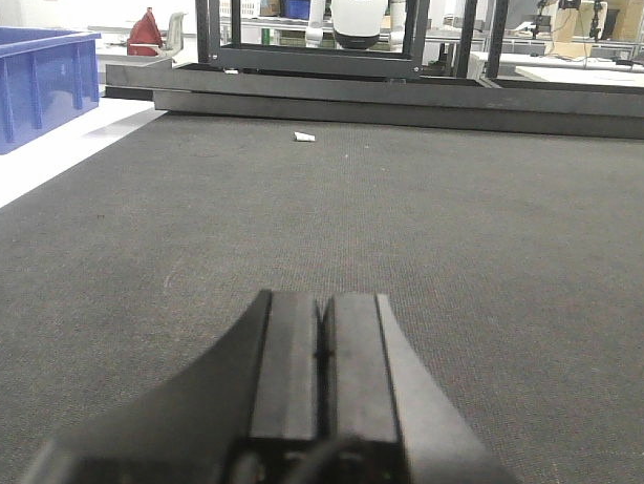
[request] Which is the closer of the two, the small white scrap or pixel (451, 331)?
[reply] pixel (451, 331)
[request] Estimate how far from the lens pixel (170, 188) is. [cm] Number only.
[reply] 61.2
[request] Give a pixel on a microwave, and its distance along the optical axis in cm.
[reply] not visible
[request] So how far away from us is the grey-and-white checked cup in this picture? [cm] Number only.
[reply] not in view
